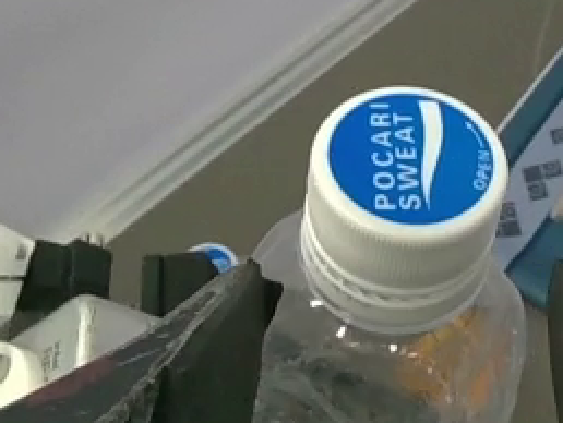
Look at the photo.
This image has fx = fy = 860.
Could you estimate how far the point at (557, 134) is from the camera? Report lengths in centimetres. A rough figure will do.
Roughly 67 centimetres.
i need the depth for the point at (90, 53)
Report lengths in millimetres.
Roughly 683 millimetres.
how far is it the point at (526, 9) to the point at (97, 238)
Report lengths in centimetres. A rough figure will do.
Roughly 42 centimetres.
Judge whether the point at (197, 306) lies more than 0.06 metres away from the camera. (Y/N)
Y.
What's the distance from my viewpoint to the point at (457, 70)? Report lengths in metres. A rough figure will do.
Roughly 0.72 metres.
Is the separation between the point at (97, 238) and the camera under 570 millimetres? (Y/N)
N.
